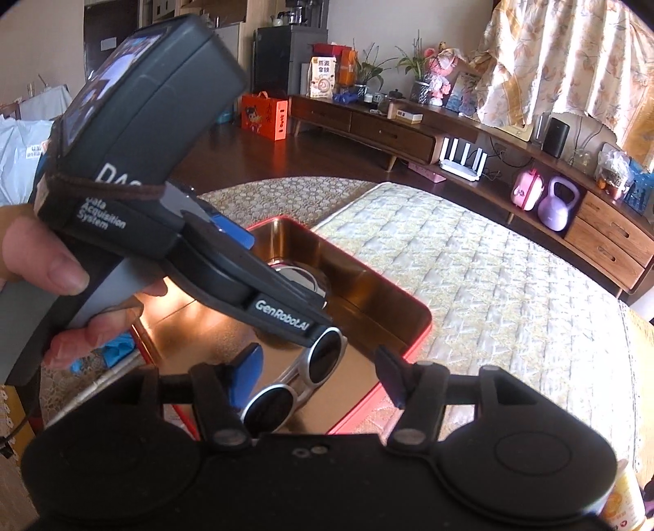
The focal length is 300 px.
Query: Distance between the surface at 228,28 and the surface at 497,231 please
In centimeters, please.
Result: It's about 293.3 centimeters.
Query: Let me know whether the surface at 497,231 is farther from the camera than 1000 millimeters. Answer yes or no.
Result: No
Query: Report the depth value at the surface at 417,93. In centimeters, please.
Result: The surface at 417,93 sits about 148.1 centimeters away.
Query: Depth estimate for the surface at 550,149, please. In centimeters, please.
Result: Somewhere near 119.2 centimeters.
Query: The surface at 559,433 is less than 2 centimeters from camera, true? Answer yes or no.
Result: No
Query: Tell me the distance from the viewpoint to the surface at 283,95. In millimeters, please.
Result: Approximately 1999 millimeters.
